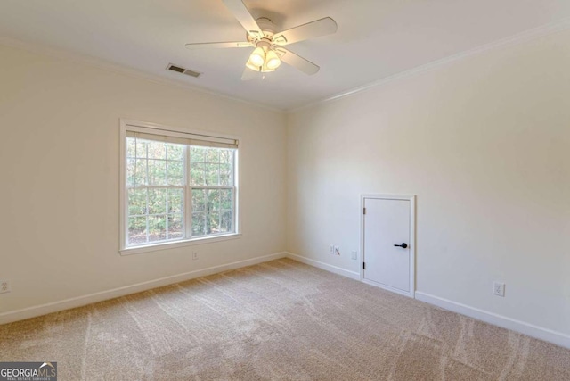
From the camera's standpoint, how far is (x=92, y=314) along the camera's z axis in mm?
2840

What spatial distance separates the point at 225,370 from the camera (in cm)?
202

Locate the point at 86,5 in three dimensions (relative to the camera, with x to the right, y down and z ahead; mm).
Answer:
(-1606, -1494, 2176)

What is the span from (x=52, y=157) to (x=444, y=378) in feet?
13.6

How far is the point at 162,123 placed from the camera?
11.9ft

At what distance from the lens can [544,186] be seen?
2.43 m

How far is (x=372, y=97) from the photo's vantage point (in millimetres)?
3736

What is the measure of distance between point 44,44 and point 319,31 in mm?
2829

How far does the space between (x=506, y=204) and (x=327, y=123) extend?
260 centimetres

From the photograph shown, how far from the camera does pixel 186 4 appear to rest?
2.15 m

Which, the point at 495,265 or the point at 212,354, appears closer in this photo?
the point at 212,354

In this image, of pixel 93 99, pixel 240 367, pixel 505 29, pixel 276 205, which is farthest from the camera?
pixel 276 205

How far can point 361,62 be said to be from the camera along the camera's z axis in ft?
10.2

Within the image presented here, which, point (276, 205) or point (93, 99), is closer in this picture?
point (93, 99)

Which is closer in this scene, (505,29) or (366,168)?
(505,29)

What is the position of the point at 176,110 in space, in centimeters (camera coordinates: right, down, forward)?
(-151, -112, 375)

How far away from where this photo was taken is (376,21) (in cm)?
233

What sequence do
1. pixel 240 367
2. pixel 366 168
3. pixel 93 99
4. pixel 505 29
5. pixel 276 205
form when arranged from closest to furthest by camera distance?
pixel 240 367, pixel 505 29, pixel 93 99, pixel 366 168, pixel 276 205

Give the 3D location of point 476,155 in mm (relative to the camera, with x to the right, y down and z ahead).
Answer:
(2015, -366, 2832)

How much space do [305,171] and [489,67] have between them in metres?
2.85

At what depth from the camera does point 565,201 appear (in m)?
2.33

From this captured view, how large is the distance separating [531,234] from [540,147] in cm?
80

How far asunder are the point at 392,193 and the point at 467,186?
0.85 metres
